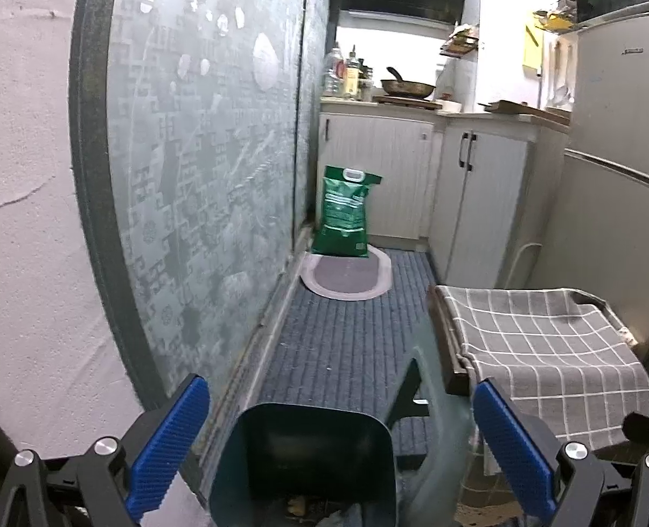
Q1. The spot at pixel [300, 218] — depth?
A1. about 1424 millimetres

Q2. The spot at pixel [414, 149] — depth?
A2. about 1475 millimetres

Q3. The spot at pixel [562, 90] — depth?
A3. about 1067 millimetres

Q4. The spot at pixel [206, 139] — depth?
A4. about 465 millimetres

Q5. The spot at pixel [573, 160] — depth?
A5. about 522 millimetres

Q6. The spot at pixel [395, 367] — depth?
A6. about 923 millimetres

